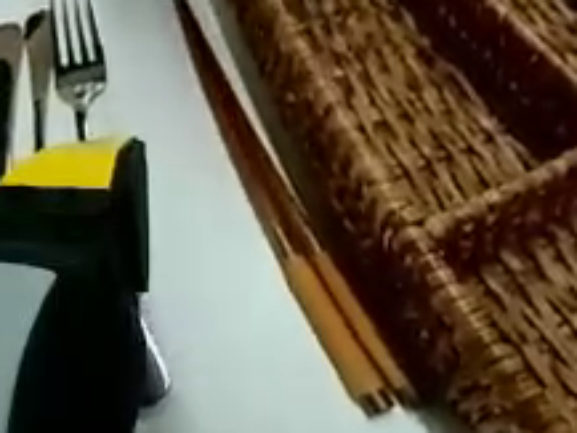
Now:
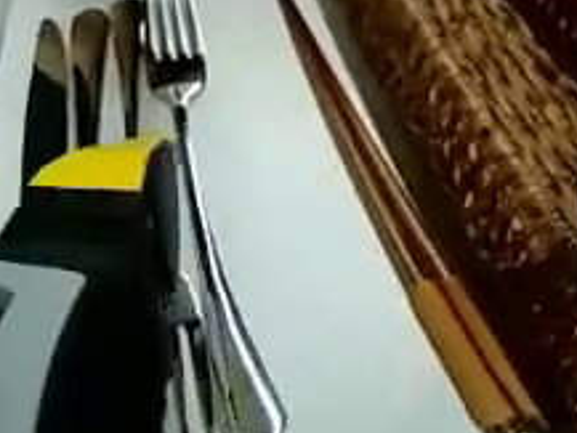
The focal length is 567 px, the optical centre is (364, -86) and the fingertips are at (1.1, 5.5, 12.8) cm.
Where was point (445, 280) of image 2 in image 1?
[316, 255]
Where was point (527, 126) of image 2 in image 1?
[404, 111]
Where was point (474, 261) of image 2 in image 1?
[342, 237]
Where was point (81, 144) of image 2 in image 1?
out of view
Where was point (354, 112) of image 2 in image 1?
[239, 104]
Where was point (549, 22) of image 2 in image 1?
[429, 10]
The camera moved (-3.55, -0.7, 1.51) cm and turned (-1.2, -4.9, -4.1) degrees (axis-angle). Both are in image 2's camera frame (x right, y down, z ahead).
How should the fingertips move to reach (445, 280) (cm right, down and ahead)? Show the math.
Match in image 1: (316, 255)
Lens distortion: too large to triangulate
Depth ≈ 15.3 cm
Right of the camera ≈ 2.6 cm
Down from the camera ≈ 11.8 cm
From the fingertips = (right, down, depth) − fingertips = (2.6, 11.8, 15.3) − (1.1, 5.5, 12.8) = (1.5, 6.3, 2.5) cm
Is that point where the fingertips would close? no
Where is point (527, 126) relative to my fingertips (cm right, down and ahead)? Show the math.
Match in image 1: (404, 111)
Lens distortion: too large to triangulate
Depth ≈ 21.1 cm
Right of the camera ≈ 6.6 cm
Down from the camera ≈ 8.6 cm
From the fingertips = (right, down, depth) − fingertips = (6.6, 8.6, 21.1) − (1.1, 5.5, 12.8) = (5.5, 3.1, 8.3) cm
Is that point where the fingertips would close? no
